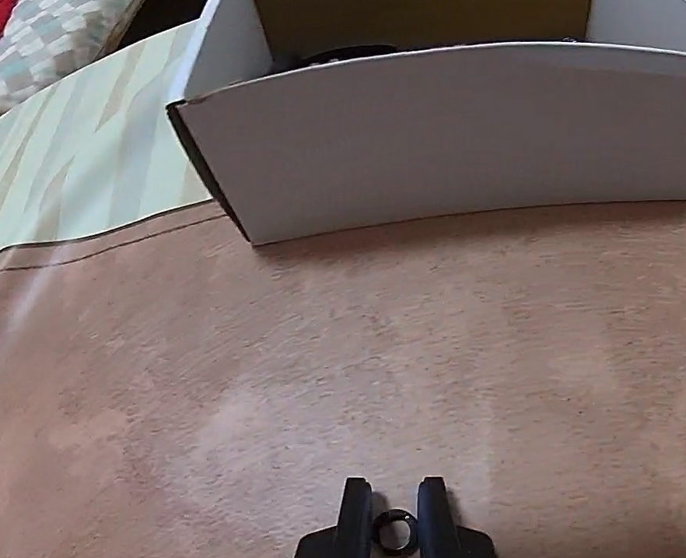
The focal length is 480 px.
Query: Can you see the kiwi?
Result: No.
